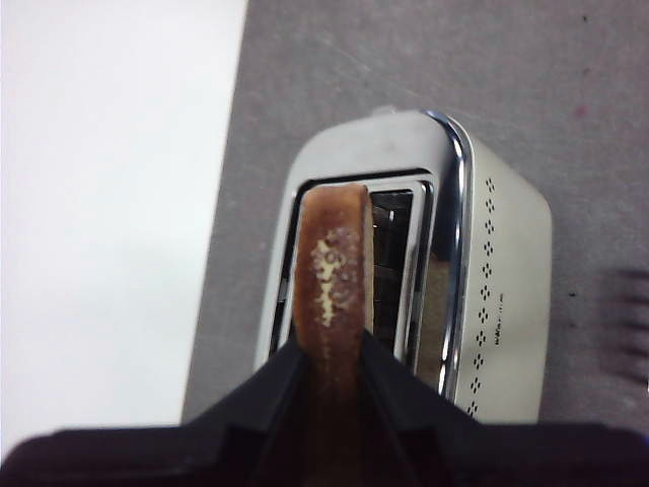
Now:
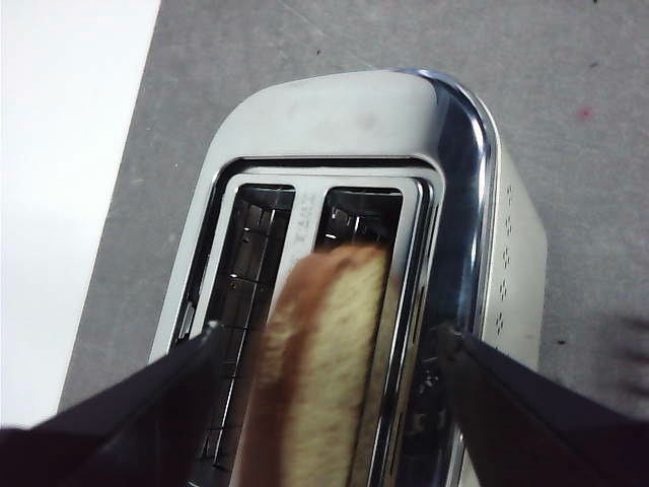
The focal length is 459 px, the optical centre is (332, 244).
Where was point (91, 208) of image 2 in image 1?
[200, 228]
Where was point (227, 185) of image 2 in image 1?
[302, 199]
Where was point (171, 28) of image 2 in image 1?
[248, 78]
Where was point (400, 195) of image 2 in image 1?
[411, 193]
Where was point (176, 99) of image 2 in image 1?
[257, 135]
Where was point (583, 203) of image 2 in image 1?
[583, 184]
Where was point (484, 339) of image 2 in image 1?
[470, 278]
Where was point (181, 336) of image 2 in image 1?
[281, 301]
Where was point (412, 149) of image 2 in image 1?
[417, 163]
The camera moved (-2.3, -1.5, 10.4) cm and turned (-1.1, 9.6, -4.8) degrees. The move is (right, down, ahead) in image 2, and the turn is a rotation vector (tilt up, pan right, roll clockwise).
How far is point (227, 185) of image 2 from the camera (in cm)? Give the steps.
In image 1: (302, 199)
Lens distortion: small
Without the rotation = (302, 199) rotated by (1.1, -9.6, 4.8) degrees = (228, 183)
Shift in y = 183 − 185 = -2 px, too small to triangulate
Depth by eye ≈ 23.6 cm
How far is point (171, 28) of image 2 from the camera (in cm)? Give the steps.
In image 1: (248, 78)
Lens distortion: small
Without the rotation = (248, 78) rotated by (1.1, -9.6, 4.8) degrees = (180, 50)
Shift in y = 50 − 28 = 22 px
Pixels from centre = 50 − 244 = -194 px
Depth = (focal length × move down − pixels from centre × move ahead) ÷ shift = (459 × (-1.5) − (-194) × 10.4) ÷ 22 = (-688.5 − (-2017.6)) ÷ 22 = 1329.1 ÷ 22 = 60.4 cm
